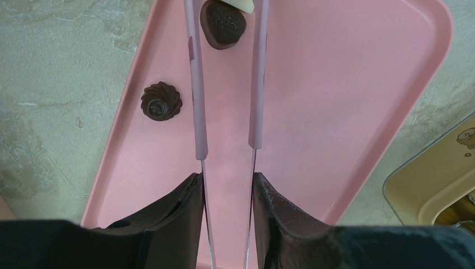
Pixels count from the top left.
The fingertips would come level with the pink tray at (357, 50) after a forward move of 10.3 centimetres.
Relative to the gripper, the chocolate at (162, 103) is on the left.
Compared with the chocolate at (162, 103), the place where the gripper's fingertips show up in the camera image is lower.
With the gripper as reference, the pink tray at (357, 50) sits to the right.
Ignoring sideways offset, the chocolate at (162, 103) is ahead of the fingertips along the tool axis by 5.1 centimetres.
